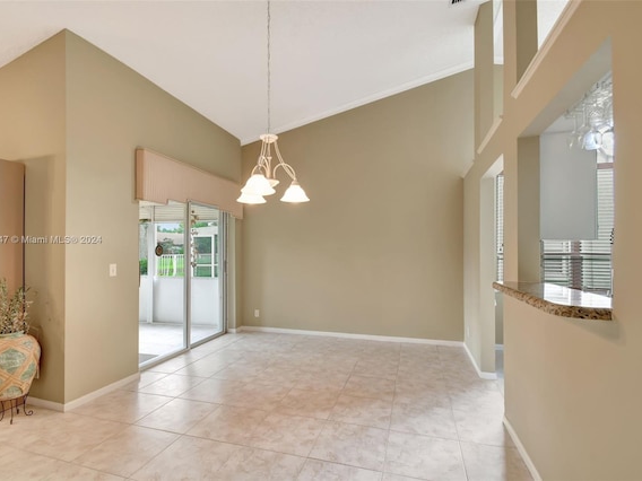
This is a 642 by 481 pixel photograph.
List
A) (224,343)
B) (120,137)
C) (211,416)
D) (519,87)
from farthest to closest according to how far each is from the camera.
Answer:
(224,343) → (120,137) → (211,416) → (519,87)

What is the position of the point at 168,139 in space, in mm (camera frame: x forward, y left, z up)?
(4171, 1886, 1255)

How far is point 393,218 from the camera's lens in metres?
5.16

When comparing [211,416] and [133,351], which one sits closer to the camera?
[211,416]

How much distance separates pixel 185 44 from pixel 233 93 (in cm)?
107

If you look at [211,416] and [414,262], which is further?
[414,262]

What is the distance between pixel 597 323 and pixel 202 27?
361 cm

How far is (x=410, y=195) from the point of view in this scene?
510 centimetres

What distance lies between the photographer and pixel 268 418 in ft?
9.31

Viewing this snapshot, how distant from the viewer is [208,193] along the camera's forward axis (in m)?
4.90

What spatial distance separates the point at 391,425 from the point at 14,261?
3.61 meters

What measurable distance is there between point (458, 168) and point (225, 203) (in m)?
3.56

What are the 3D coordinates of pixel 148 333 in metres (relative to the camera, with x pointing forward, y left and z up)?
(5.41, 2.77, -1.50)

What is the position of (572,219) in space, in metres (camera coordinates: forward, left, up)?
(2.19, -1.62, 0.14)

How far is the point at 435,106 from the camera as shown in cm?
499

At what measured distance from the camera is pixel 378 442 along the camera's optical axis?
2.50 meters

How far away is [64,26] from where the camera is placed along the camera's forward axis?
116 inches

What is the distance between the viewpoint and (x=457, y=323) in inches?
194

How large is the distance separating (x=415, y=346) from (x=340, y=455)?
2.88 m

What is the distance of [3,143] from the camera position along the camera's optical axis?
3.23m

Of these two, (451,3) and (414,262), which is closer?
(451,3)

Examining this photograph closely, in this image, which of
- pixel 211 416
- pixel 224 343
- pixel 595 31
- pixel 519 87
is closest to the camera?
pixel 595 31

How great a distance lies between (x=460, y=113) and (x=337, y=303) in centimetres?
339
